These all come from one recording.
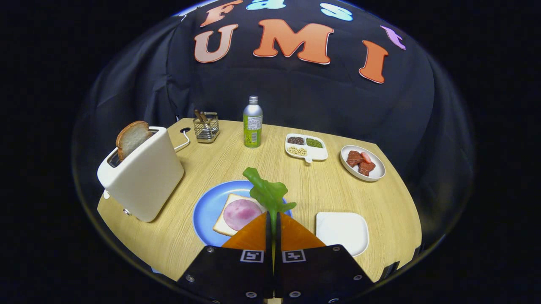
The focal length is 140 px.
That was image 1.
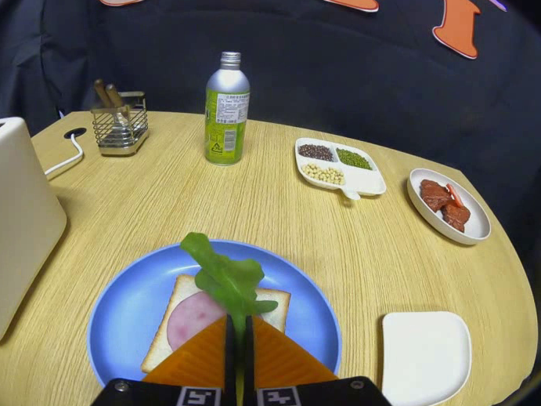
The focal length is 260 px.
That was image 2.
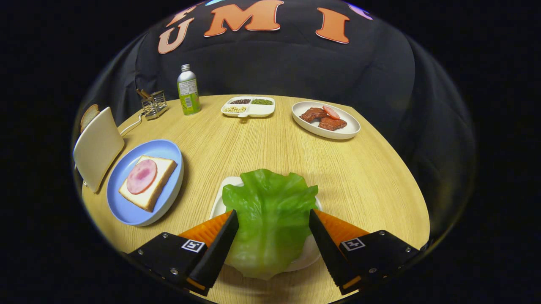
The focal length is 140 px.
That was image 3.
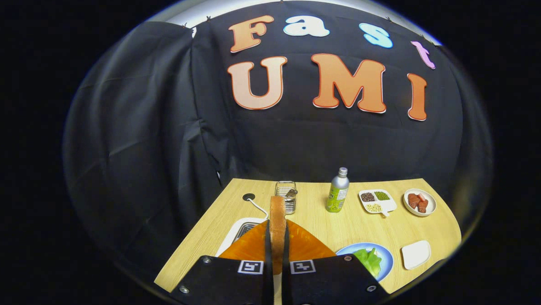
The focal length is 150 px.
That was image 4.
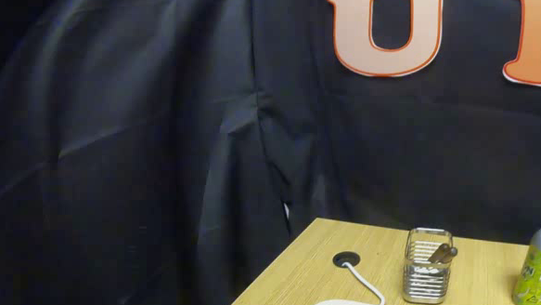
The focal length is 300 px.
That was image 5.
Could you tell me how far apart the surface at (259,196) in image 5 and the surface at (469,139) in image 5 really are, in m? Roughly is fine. 0.61 meters
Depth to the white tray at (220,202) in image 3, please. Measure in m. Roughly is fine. 0.16 meters
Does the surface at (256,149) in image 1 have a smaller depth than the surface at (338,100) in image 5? Yes
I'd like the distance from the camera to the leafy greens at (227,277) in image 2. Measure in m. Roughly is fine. 0.16 meters
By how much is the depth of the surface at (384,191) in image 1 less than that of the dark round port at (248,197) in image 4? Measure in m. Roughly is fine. 0.25 meters
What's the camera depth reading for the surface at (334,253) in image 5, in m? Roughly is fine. 0.57 meters
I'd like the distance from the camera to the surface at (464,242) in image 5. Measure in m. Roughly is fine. 0.52 meters
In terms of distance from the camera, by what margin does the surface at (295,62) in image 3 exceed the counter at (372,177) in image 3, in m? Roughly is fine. 0.23 meters
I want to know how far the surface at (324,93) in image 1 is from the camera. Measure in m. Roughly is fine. 0.57 meters
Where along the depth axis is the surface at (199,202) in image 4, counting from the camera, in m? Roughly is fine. 0.82 meters
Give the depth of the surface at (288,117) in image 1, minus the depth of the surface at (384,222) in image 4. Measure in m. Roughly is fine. 0.33 meters
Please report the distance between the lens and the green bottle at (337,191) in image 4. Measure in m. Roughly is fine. 0.44 meters
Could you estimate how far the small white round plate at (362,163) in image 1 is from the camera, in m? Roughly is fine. 0.44 meters
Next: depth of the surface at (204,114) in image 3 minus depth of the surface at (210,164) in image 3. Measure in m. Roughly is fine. 0.16 meters
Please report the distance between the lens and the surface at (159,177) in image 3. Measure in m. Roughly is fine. 0.16 meters
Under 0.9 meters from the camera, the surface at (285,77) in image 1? Yes
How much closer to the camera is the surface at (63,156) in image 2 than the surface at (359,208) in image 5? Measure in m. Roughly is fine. 0.50 meters
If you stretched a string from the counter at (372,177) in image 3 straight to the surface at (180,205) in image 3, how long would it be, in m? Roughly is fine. 0.34 meters
